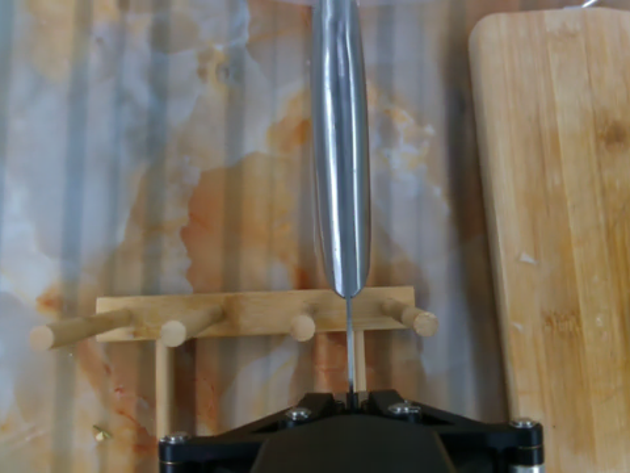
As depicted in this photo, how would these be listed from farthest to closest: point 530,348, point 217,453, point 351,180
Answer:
point 530,348 > point 351,180 > point 217,453

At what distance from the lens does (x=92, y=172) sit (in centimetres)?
32.0

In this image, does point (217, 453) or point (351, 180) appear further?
point (351, 180)

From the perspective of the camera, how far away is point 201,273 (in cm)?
31.6

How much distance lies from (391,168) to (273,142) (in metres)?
0.065

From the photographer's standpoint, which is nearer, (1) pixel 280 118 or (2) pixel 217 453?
(2) pixel 217 453

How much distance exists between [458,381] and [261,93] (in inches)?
7.38

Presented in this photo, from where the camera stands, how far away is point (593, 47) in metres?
0.310

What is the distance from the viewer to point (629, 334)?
297 mm

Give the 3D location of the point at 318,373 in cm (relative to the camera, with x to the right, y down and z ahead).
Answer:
(0.2, 7.2, 31.1)

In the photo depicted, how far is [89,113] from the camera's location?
1.059 feet

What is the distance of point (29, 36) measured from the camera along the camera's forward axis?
1.068ft

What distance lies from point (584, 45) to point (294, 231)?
18.4 centimetres

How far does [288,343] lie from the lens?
1.027 ft

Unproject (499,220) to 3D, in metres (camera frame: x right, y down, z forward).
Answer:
(0.096, -0.009, 0.302)

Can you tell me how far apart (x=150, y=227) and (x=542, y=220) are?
8.07 inches

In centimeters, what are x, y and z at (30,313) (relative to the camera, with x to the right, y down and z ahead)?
(-14.5, 3.9, 31.4)

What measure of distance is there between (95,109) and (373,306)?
179mm

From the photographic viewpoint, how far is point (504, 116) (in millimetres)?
306

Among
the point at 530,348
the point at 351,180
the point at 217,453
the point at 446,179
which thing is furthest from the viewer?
the point at 446,179

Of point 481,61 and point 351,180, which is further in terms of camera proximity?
point 481,61

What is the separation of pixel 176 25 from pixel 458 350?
231 millimetres

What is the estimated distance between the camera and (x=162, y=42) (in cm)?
32.6
